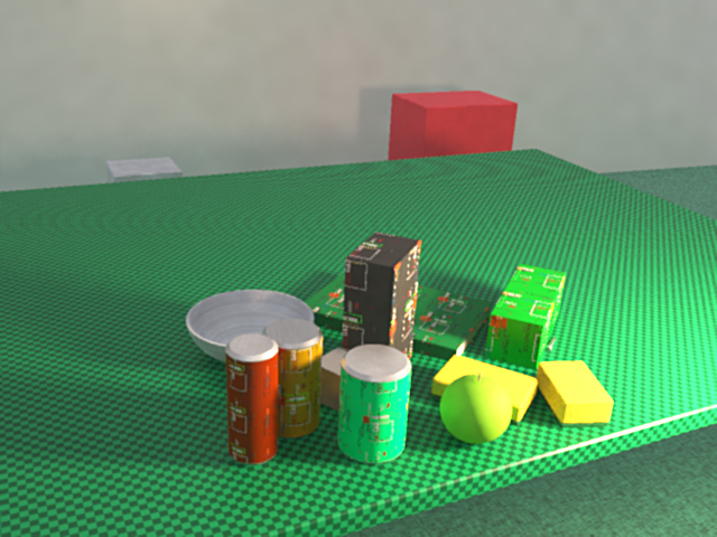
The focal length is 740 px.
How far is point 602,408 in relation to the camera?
871 mm

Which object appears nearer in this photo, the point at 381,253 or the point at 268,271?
the point at 381,253

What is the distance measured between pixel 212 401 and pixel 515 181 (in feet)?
3.73

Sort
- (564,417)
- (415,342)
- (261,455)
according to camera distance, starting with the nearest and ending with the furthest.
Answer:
(261,455), (564,417), (415,342)

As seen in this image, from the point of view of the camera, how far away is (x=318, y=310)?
108.3 centimetres

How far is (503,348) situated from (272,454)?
367mm

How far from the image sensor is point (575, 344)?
106.9cm

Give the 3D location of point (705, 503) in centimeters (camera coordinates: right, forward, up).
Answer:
(92.7, 198.8, -63.0)

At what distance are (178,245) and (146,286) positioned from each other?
17.8 centimetres

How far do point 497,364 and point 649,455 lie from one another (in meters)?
1.40

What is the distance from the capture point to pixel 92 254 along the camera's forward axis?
1.28m

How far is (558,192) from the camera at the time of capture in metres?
1.74

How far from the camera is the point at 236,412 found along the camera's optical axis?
0.76 metres

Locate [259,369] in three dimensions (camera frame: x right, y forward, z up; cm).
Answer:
(-9.9, 74.0, -10.1)

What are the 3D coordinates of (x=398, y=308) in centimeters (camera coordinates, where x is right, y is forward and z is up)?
(4.9, 90.7, -4.9)

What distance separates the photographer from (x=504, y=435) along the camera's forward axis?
85.8 centimetres

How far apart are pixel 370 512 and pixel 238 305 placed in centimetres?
41.2

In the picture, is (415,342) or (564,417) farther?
(415,342)

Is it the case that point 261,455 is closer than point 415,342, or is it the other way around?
point 261,455

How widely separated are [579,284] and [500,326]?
331mm

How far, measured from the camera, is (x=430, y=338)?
102.1 centimetres

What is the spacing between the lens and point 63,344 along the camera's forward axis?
100.2 centimetres

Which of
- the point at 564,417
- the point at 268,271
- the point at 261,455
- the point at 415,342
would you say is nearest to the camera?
the point at 261,455
